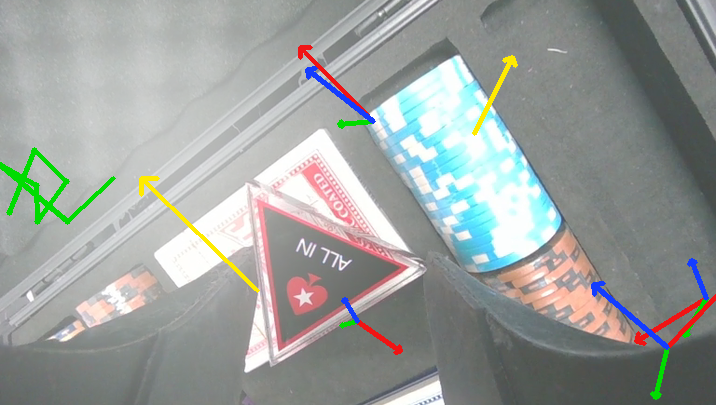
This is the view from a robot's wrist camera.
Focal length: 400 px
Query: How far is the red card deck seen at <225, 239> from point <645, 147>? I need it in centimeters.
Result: 16.7 cm
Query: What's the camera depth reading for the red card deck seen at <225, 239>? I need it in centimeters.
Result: 15.7 cm
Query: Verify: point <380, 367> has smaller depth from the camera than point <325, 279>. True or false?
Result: false
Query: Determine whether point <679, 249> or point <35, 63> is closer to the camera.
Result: point <35, 63>
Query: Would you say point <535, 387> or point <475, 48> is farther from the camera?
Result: point <475, 48>
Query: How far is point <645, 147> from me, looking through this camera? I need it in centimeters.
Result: 15.8 cm
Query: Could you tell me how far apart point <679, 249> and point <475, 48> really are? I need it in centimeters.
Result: 11.8 cm
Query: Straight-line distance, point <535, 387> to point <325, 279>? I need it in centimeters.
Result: 9.0 cm
